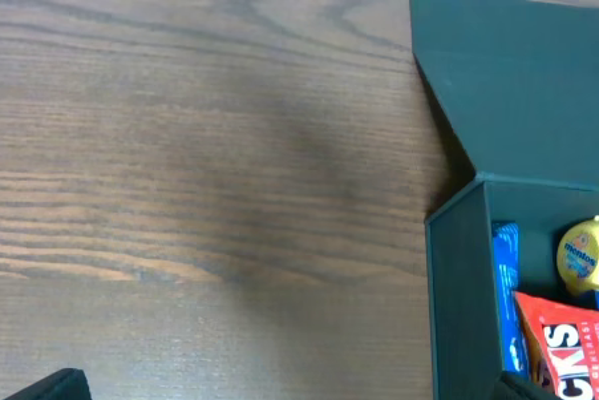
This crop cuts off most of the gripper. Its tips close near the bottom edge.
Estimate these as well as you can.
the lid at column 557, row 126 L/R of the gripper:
Right
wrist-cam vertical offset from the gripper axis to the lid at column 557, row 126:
Up: 0.7 cm
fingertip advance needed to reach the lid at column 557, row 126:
25.8 cm
